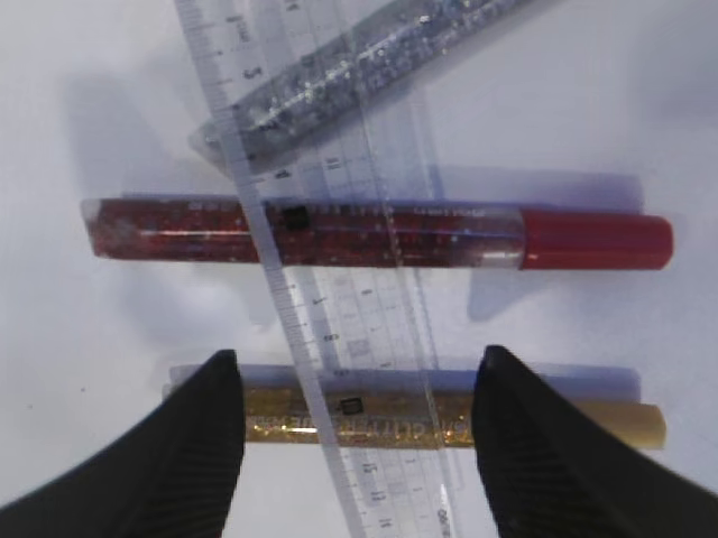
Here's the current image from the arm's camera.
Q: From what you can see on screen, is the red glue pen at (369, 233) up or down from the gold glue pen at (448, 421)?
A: up
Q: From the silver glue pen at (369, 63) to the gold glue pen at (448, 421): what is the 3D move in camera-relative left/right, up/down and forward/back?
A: right: 0.8 inches; down: 3.2 inches; forward: 1.4 inches
